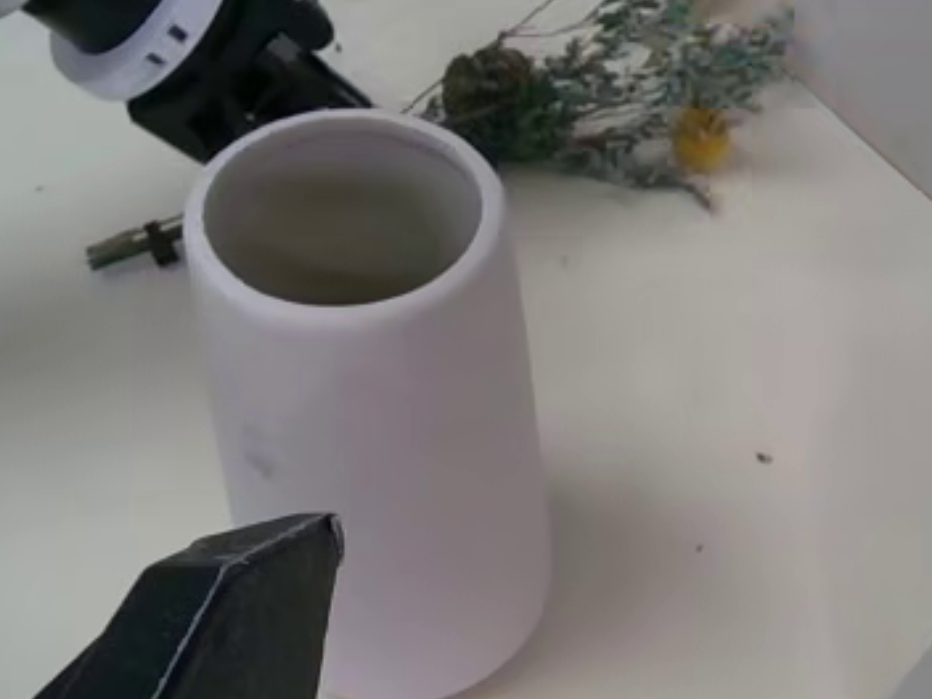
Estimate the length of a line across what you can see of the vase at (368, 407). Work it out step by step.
Actual size ≈ 6.3 cm
Opposite edges: (218, 433), (531, 381)
Size in pixels = √((531 - 218)² + (433 - 381)²) = 317 px
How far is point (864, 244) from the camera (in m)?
0.412
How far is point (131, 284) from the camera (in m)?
0.353
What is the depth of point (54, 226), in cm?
36.5
